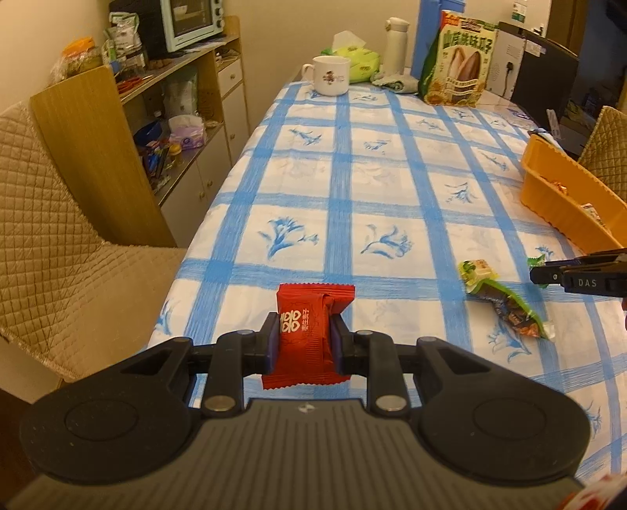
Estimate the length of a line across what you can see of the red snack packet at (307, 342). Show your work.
Real size ≈ 4.8 cm
Edges: (305, 383), (311, 283)
Size in pixels = √((311 − 305)² + (383 − 283)²) = 100 px
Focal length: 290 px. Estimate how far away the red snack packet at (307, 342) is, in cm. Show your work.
Distance = focal length × real size ÷ size in pixels = 290 × 4.8 ÷ 100 = 13.9 cm
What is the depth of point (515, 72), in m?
0.764
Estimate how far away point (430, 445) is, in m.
0.044
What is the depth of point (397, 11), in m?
0.923
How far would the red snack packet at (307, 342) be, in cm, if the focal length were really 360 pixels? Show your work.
Distance = focal length × real size ÷ size in pixels = 360 × 4.8 ÷ 100 = 17.3 cm
